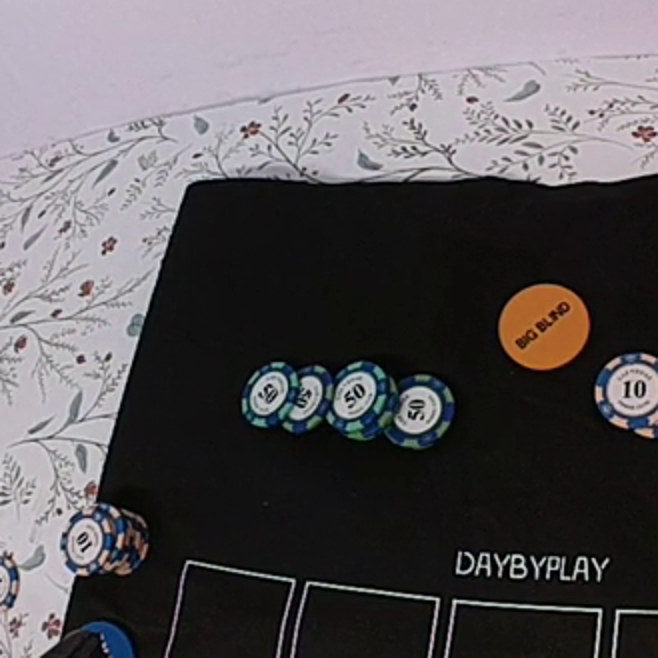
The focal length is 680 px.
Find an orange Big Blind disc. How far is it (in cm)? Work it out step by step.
Pixel: (547, 327)
Endpoints: (499, 328), (589, 328)
Size in pixels = 589 − 499 = 90 px
Real size ≈ 4.8 cm
Distance from the camera = focal length × real size ÷ size in pixels = 680 × 4.8 ÷ 90 = 36.3 cm
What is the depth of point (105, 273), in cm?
49.5
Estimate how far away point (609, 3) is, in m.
0.397
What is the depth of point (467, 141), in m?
0.438
